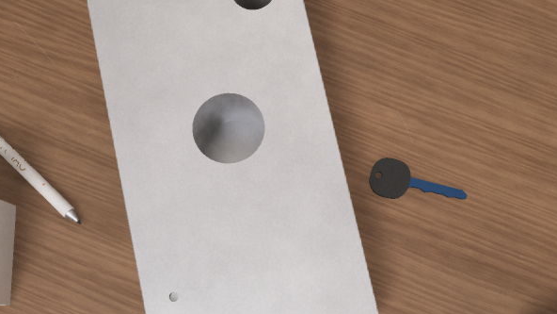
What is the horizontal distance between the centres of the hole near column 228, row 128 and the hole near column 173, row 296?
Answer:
9 cm.
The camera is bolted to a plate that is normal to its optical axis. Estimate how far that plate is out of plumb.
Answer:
77 degrees.
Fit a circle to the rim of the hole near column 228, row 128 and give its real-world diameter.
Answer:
4 cm.
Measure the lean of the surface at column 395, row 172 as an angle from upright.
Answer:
90 degrees.
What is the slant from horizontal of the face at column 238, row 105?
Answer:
90 degrees.
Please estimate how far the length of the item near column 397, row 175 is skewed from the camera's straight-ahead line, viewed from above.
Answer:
72 degrees.
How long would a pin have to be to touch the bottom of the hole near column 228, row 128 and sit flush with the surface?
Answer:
5 cm.
